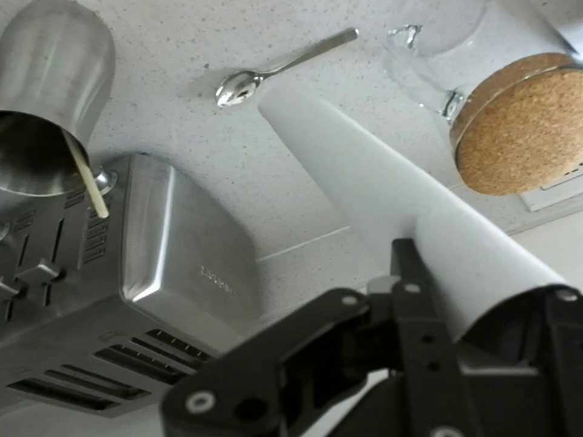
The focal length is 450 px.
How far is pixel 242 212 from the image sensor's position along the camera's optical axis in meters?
0.65

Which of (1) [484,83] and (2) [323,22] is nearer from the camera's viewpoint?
(1) [484,83]

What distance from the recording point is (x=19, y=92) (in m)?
0.34

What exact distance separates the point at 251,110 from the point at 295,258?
0.911ft

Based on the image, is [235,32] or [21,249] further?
[21,249]

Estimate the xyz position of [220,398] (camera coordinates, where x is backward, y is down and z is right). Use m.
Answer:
(-0.087, 0.034, -0.013)

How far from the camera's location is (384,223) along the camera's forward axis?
17.0 cm

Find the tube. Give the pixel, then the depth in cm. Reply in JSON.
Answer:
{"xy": [360, 163], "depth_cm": 19.1}

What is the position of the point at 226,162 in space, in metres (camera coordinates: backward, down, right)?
(-0.569, -0.070, -0.080)

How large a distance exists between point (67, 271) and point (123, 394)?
8.34 inches

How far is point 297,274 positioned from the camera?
2.290 ft

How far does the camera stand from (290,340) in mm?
103

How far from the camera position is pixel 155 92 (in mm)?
483

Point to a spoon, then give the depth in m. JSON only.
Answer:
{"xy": [282, 66], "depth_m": 0.469}

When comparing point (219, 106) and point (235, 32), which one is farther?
point (219, 106)

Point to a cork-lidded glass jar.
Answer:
[536,122]

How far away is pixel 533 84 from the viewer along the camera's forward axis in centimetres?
27.3

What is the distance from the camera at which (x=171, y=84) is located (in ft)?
1.56

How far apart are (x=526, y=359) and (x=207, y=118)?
1.546 ft
